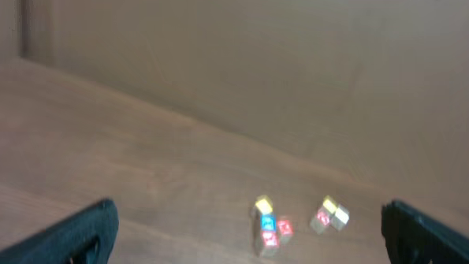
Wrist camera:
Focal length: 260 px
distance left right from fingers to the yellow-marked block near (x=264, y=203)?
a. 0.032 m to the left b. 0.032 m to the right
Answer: b.
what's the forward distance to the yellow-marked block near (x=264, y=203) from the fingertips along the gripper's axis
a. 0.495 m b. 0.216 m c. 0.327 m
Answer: c.
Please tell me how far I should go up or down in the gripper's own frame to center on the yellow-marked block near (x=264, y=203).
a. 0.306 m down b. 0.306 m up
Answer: a.
